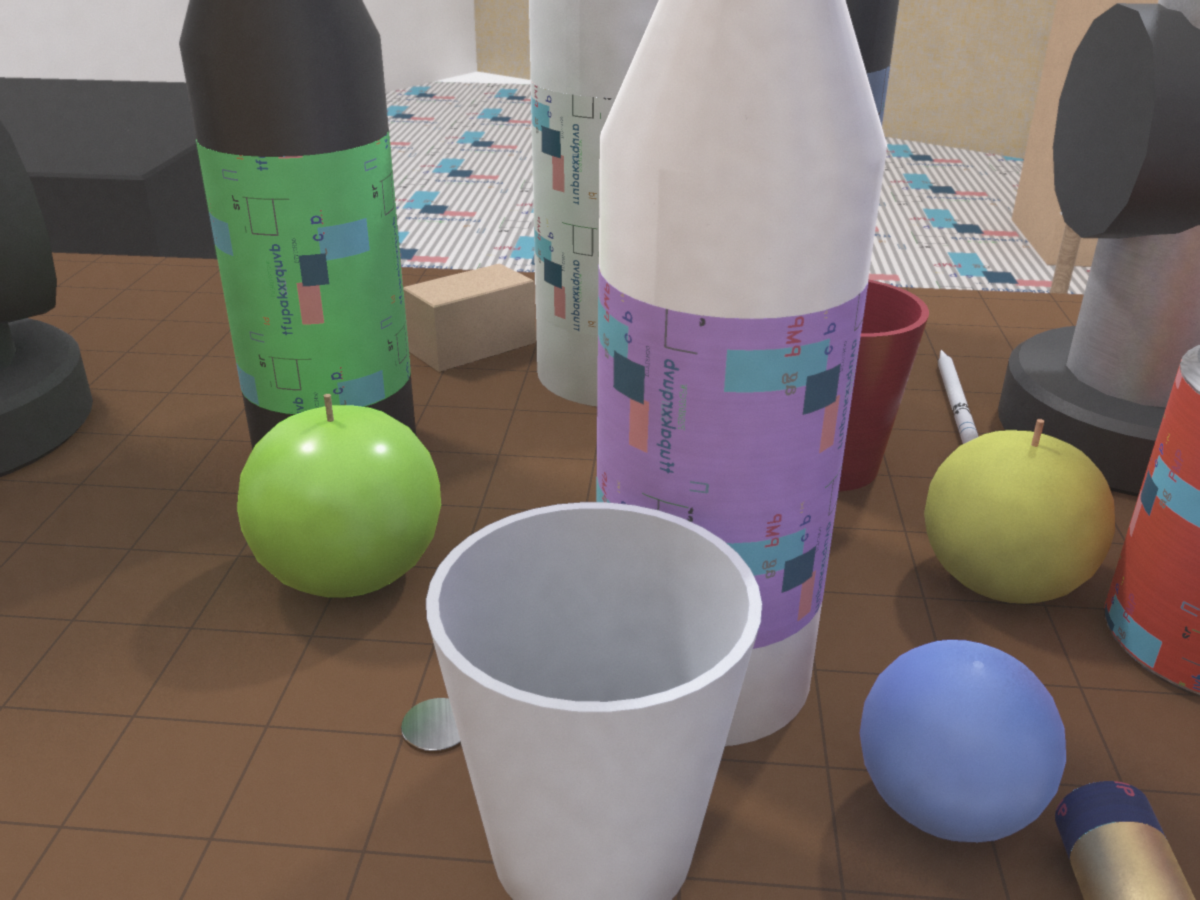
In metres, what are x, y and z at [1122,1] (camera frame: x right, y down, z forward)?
(1.208, -1.037, 2.453)

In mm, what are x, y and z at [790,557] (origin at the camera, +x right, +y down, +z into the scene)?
(56, 32, 313)

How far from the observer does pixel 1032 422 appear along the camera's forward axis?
1.635 ft

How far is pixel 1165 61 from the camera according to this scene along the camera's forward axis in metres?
0.405

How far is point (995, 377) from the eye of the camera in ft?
1.911

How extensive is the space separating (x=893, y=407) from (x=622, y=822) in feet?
0.864

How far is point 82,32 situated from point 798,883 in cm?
388.3

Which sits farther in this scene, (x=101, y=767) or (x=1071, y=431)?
(x=1071, y=431)

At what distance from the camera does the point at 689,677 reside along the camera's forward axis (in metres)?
0.302

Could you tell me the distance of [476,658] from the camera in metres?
0.290

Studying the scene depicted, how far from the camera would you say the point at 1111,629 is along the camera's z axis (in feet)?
1.277

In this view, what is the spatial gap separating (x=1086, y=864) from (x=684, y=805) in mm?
114

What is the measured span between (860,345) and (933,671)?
0.172 meters

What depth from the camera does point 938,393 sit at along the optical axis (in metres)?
0.565

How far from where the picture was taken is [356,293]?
43.6 centimetres

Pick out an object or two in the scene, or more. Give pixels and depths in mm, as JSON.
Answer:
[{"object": "box", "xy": [470, 316], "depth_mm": 579}, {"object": "ball", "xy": [963, 741], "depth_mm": 283}]

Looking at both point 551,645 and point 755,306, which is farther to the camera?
point 551,645

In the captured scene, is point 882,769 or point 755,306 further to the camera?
point 882,769
